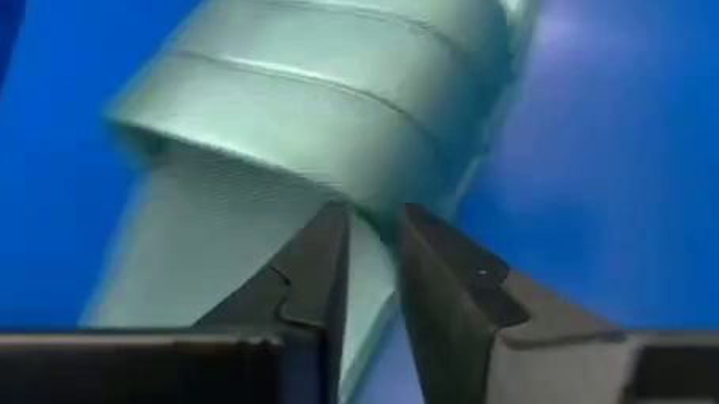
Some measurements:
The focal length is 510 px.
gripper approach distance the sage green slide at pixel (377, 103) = 1.3 centimeters
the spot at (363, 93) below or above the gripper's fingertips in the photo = above
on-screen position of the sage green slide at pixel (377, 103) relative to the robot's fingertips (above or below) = above
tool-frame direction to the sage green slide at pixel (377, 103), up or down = up
